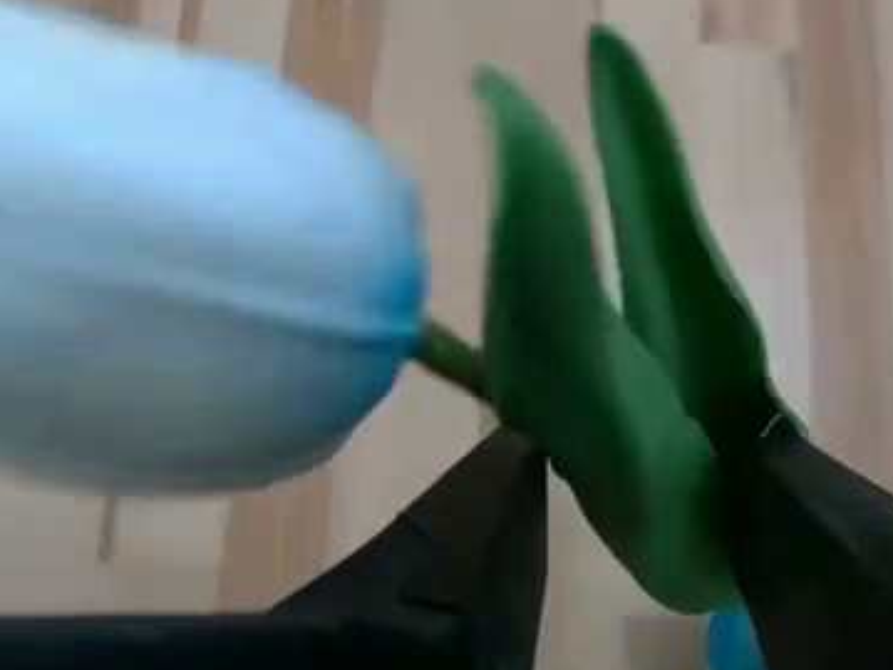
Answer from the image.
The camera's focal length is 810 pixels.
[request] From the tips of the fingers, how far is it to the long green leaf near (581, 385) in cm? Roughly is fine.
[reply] 2 cm
